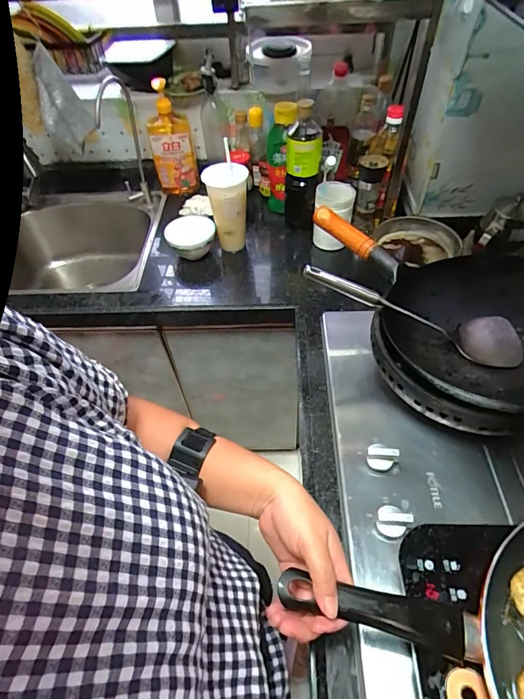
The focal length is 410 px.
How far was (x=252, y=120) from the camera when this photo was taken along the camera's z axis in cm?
100.7

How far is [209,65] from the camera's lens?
939 mm

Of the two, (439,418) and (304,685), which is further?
(304,685)

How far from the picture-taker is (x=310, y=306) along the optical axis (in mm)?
819

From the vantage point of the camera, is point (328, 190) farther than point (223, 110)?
No

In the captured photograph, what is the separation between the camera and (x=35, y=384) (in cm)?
23.5

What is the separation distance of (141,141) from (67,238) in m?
0.350

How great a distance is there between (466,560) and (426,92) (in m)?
0.875

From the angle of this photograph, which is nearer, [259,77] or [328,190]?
[328,190]

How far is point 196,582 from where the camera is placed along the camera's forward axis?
9.94 inches

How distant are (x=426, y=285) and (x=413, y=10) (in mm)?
421

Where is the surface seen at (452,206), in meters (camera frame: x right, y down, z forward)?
(0.423, -0.317, 0.899)

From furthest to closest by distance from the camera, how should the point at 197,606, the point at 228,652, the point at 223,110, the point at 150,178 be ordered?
the point at 150,178 → the point at 223,110 → the point at 228,652 → the point at 197,606

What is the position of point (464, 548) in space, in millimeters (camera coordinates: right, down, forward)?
(216, 212, 433)

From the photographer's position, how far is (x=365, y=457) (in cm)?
60.1

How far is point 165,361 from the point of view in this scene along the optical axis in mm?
1009

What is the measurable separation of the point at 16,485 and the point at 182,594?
114 mm

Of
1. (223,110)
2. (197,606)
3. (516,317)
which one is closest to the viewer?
(197,606)

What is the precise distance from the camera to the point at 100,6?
42.08 inches

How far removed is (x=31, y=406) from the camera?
229 mm

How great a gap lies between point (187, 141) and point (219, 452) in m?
0.875

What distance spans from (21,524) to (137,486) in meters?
0.071

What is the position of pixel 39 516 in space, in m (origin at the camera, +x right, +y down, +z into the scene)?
(-0.109, 0.082, 0.199)
